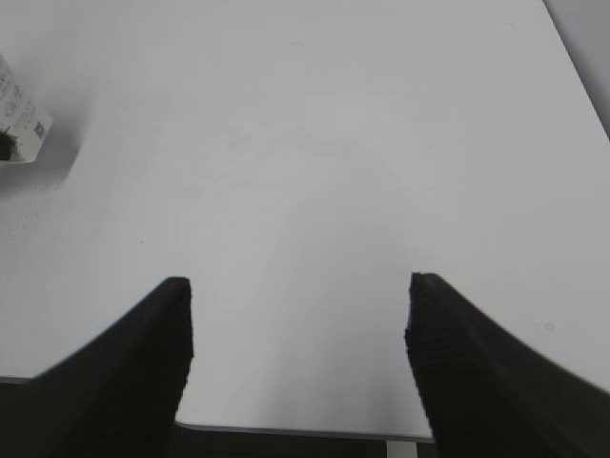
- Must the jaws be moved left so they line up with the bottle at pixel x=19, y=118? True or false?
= true
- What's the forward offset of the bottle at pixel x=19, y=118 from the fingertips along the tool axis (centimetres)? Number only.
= 27.1
